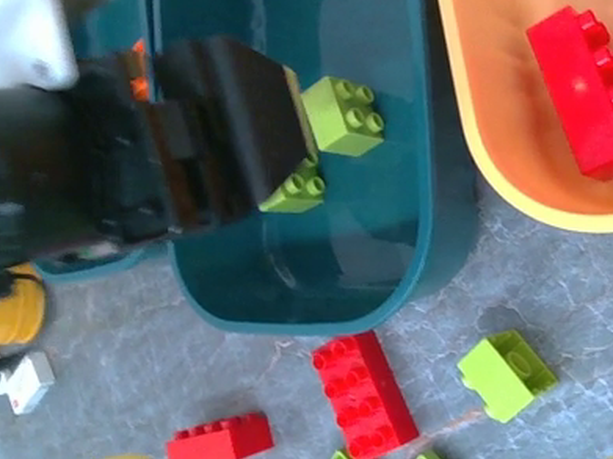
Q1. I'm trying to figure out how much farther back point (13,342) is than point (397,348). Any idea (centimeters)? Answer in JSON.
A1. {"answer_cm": 25.3}

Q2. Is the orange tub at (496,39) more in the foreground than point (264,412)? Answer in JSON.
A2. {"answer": true}

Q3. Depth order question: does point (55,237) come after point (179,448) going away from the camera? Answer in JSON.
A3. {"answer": false}

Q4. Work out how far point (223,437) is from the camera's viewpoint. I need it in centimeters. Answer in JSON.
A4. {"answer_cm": 35.6}

